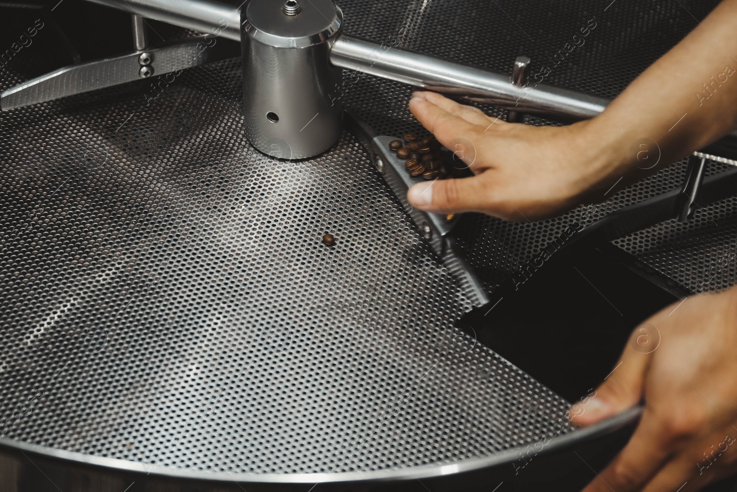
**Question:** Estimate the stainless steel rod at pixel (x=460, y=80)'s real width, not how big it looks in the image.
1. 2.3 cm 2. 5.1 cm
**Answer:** 1

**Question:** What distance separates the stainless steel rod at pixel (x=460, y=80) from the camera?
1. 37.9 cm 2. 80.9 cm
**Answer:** 2

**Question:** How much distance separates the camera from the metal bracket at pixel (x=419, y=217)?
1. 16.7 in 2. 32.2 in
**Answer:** 2

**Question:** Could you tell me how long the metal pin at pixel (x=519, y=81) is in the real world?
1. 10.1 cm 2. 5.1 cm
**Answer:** 2

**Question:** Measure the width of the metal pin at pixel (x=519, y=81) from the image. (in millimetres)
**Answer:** 12 mm

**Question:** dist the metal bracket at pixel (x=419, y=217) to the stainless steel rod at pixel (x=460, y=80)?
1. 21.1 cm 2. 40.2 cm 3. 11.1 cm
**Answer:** 3

